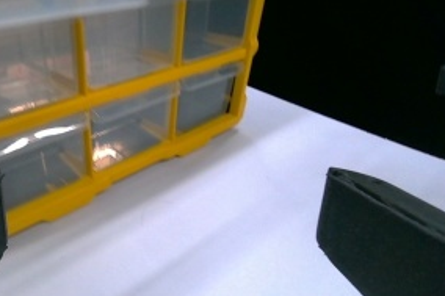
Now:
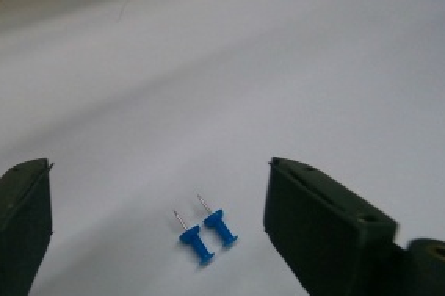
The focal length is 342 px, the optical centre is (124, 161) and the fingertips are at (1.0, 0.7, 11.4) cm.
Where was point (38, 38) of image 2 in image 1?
[95, 241]
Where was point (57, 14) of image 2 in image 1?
[104, 222]
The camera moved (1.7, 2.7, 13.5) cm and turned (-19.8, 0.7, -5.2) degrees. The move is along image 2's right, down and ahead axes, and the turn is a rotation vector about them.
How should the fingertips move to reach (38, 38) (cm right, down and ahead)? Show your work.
In image 1: (95, 241)
Lens distortion: small
With the camera's turn undone = (95, 241) rotated by (19.8, -0.7, 5.2) degrees = (90, 118)
Parallax in y = 118 - 38 = 80 px
Pixels from centre = 118 - 161 = -43 px
Depth = (focal length * move down - pixels from centre * move ahead) / parallax = (342 * 2.7 - (-43) * 13.5) / 80 = (923.4 - (-580.5)) / 80 = 1503.9 / 80 = 18.8 cm
Right of the camera = (x - centre x) * depth / focal length = (38 - 124) * 18.8 / 342 = -4.7 cm
Down from the camera = (y - centre y) * depth / focal length = (38 - 161) * 18.8 / 342 = -6.8 cm
Offset = (right, down, depth) - fingertips = (-4.7, -6.8, 18.8) - (1.0, 0.7, 11.4) = (-5.7, -7.5, 7.4) cm
Between the fingers? no
